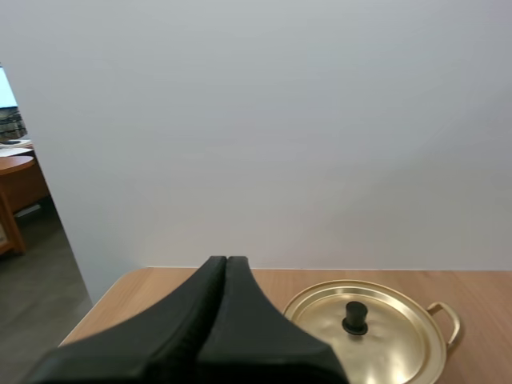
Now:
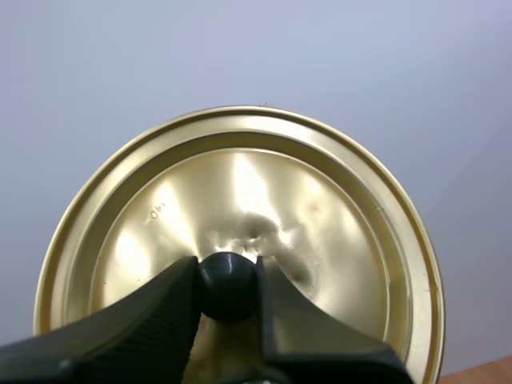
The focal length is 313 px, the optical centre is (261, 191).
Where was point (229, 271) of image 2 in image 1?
moved
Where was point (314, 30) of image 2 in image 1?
out of view
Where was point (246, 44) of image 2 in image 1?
out of view
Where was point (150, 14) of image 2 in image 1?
out of view
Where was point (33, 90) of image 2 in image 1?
out of view
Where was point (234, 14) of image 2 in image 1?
out of view
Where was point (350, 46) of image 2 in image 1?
out of view
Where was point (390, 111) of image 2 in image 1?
out of view
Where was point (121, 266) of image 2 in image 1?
out of view
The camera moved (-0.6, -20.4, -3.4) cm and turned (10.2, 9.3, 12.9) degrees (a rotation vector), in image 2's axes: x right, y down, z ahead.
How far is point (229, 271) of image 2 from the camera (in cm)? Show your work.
Match in image 1: it moved, so can't triangulate
Estimated depth ≈ 11.7 cm
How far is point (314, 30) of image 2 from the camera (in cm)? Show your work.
Match in image 1: out of view, so can't triangulate
Estimated depth ≈ 45.2 cm
